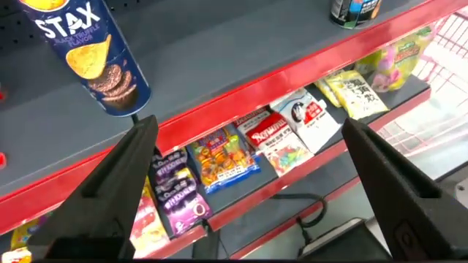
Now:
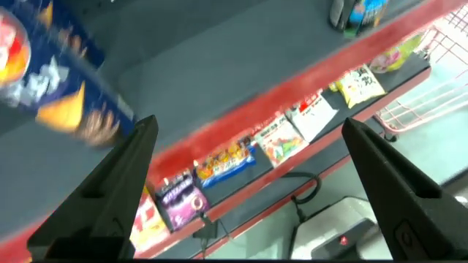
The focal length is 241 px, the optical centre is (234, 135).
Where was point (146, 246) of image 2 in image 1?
[145, 253]
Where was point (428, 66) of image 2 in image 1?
[428, 87]
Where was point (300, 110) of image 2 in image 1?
[305, 122]
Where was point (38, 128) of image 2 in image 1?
[57, 99]
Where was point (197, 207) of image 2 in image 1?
[199, 213]
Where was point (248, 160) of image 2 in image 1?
[253, 168]
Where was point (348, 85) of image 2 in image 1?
[351, 101]
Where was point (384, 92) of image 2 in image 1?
[387, 109]
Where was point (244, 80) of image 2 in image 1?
[253, 61]
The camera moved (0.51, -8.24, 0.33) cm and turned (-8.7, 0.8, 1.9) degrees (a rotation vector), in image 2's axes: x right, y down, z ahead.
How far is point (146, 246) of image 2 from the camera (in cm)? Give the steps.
Same point in image 1: (145, 253)
Lens distortion: small
With the camera's turn undone = (145, 253) rotated by (8.7, -0.8, -1.9) degrees = (150, 214)
Disparity in y = 214 - 246 = -32 px
Pixels from centre = 214 - 135 = 79 px
Depth = (focal length * move down - pixels from centre * move ahead) / disparity = (241 * (-8.24) - 79 * 0.33) / (-32) = (-1985.84 - 26.07) / (-32) = -2011.91 / (-32) = 62.9 cm
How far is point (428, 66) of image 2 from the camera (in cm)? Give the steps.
Same point in image 1: (428, 87)
Lens distortion: small
With the camera's turn undone = (428, 87) rotated by (8.7, -0.8, -1.9) degrees = (429, 42)
Disparity in y = 42 - 66 = -24 px
Pixels from centre = 42 - 135 = -93 px
Depth = (focal length * move down - pixels from centre * move ahead) / disparity = (241 * (-8.24) - (-93) * 0.33) / (-24) = (-1985.84 - (-30.69)) / (-24) = -1955.15 / (-24) = 81.5 cm
